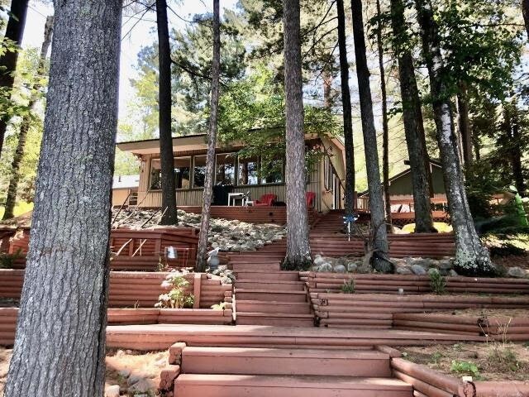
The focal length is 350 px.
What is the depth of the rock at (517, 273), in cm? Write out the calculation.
Edges: (506, 271), (528, 273)
True span ≈ 39.1 cm
Apparent span = √((528 − 506)² + (273 − 271)²) = 22 px
Depth = focal length × true span / apparent span = 350 × 39.1 / 22 = 622.0 cm
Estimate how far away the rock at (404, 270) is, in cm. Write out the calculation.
Edges: (394, 270), (413, 272)
True span ≈ 34.7 cm
Apparent span = √((413 − 394)² + (272 − 270)²) = 19 px
Depth = focal length × true span / apparent span = 350 × 34.7 / 19 = 639.2 cm
